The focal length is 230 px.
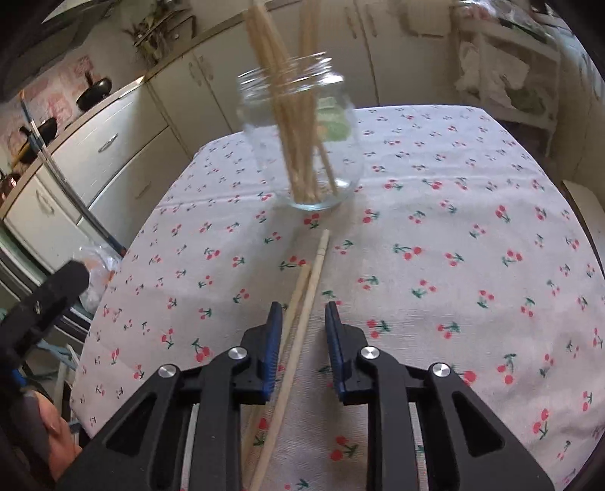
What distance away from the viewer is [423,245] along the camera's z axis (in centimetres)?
14.2

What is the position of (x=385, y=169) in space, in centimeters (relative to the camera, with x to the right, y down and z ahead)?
(7.8, -8.0, 20.2)

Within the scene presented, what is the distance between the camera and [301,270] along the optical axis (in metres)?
0.16

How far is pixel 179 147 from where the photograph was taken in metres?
1.16

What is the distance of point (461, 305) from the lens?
0.359ft

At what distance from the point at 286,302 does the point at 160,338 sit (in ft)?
0.36

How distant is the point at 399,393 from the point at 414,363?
0.176 ft

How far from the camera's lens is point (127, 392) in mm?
122

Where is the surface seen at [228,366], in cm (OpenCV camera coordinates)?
(-2.6, 3.9, 7.0)

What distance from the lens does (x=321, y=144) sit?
154 mm

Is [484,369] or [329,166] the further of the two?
[329,166]

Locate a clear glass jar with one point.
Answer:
(302, 151)

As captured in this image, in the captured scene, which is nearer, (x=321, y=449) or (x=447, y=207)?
(x=321, y=449)

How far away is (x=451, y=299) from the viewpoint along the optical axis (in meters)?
0.11

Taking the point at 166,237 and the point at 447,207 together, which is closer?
the point at 447,207

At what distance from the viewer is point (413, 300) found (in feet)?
0.40

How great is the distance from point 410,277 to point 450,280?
27 mm

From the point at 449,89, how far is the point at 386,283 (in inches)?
36.76
